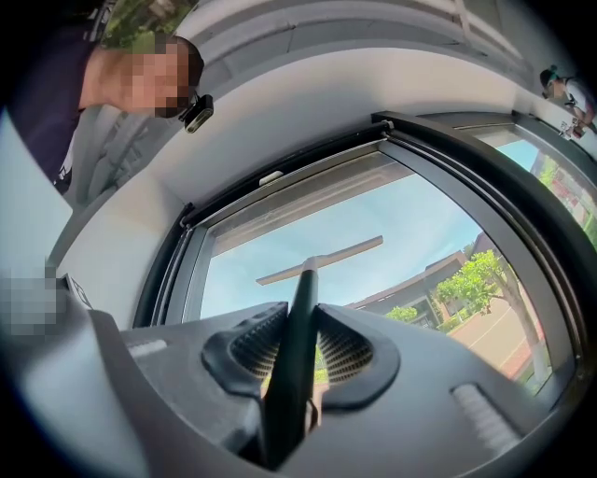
Prompt: Quick one: point (293, 354) or point (310, 239), which is farther out from the camera?
Response: point (310, 239)

Prompt: Any squeegee handle in view?
Response: yes

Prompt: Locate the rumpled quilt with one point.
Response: not in this picture

